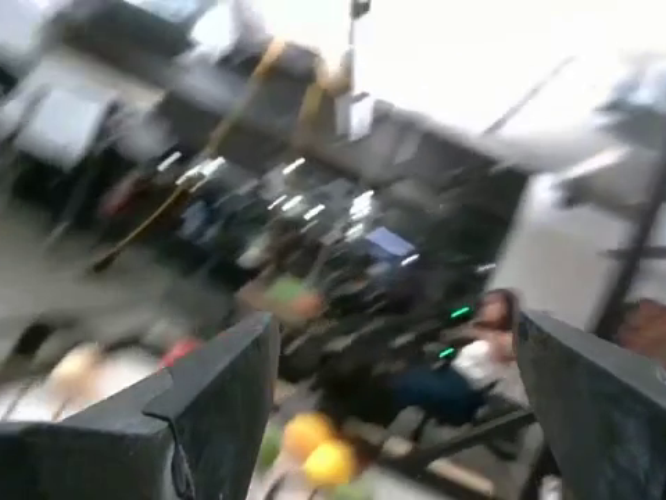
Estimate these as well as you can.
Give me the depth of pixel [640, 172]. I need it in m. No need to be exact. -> about 3.73 metres
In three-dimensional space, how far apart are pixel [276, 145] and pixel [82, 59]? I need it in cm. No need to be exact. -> about 211 centimetres
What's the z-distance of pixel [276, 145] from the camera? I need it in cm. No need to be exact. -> about 456 centimetres
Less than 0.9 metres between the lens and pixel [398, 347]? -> yes
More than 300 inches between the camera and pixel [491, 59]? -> no
